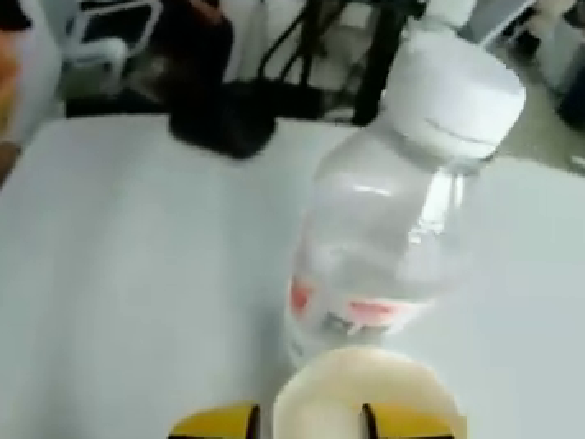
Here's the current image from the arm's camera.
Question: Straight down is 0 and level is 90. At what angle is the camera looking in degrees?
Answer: 40 degrees

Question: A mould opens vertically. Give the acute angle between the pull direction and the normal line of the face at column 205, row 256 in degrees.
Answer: 0 degrees

